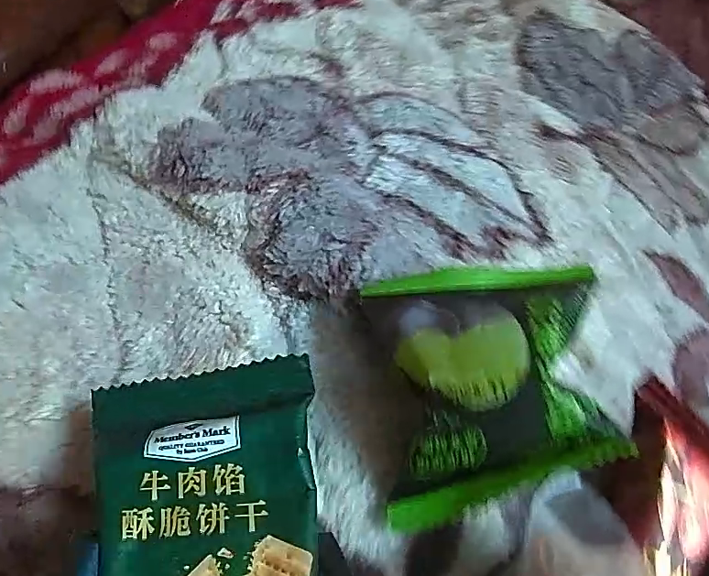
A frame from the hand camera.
- camera depth of the point at (x=627, y=229): 215 mm.
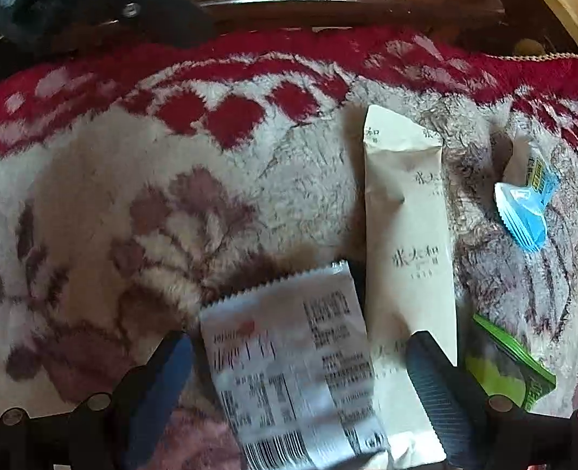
- camera depth of the point at (x=63, y=79): 167 mm.
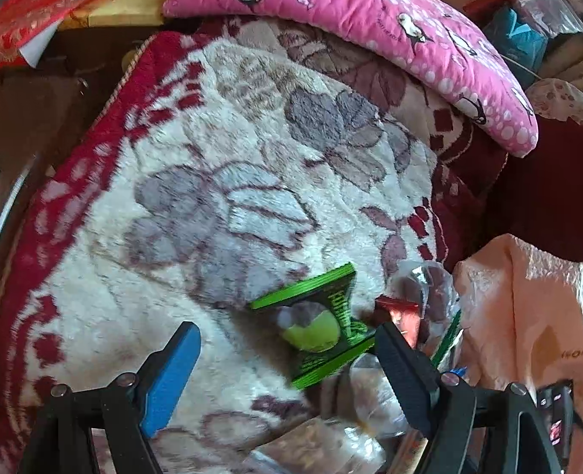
- camera depth of the point at (x=153, y=95): 208 mm.
